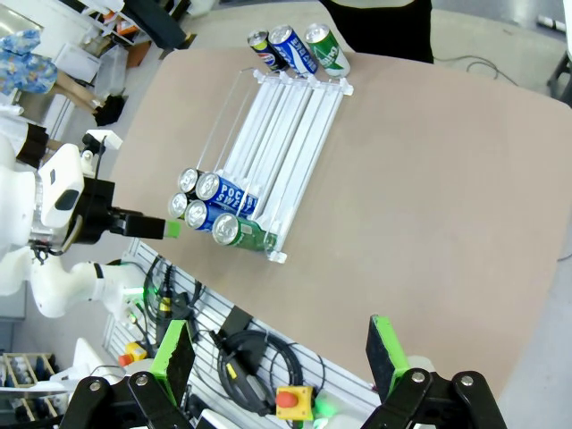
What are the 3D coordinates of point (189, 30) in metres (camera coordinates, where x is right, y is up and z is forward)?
(-0.885, 1.733, 2.482)

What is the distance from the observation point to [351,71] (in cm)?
62.7

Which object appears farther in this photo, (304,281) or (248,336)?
(248,336)

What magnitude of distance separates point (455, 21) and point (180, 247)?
1807mm

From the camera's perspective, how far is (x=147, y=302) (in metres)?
0.944

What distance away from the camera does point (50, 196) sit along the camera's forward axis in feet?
0.935

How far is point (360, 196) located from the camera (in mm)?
573

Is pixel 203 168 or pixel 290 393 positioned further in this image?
pixel 203 168

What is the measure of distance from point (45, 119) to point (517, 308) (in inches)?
186.12

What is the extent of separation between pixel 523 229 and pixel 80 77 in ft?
13.658

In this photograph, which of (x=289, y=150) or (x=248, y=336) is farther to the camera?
(x=248, y=336)

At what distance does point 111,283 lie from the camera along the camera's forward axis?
2.866ft

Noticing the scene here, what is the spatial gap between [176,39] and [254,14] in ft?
2.204

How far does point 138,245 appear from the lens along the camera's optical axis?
3.445ft

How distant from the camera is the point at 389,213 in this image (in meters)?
0.543

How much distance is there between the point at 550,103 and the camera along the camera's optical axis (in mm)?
427

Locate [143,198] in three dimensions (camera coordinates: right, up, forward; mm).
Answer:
(-408, 69, 861)
